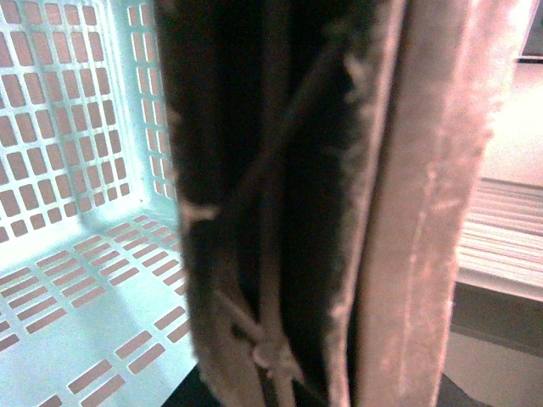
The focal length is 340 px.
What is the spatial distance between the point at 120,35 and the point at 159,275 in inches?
8.04

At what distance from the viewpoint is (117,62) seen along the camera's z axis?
291 mm

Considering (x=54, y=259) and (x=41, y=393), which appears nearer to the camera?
(x=41, y=393)

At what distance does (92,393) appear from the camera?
0.623ft

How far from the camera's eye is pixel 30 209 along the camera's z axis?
28.1 centimetres

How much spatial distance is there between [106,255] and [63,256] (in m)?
0.04

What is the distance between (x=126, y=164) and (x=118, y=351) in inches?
7.24

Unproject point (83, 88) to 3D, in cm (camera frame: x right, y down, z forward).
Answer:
(-15.8, -10.1, 28.3)

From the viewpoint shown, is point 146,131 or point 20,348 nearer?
point 20,348

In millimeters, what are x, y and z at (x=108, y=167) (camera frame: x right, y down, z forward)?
(-155, -39, 320)

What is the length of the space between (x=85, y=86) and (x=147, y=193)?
0.11m

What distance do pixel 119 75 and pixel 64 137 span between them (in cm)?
7.1

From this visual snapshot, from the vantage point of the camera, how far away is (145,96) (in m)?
0.30

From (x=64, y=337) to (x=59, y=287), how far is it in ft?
0.17

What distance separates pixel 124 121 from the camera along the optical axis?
12.38 inches

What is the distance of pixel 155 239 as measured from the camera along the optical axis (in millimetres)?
309

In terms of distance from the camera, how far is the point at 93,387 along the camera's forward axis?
7.60 inches

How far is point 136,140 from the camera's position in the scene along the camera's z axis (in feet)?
1.06

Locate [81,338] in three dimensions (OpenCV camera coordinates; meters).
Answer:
(-0.124, 0.085, 0.219)

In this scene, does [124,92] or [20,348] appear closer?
[20,348]

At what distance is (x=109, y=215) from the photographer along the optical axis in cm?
33.0
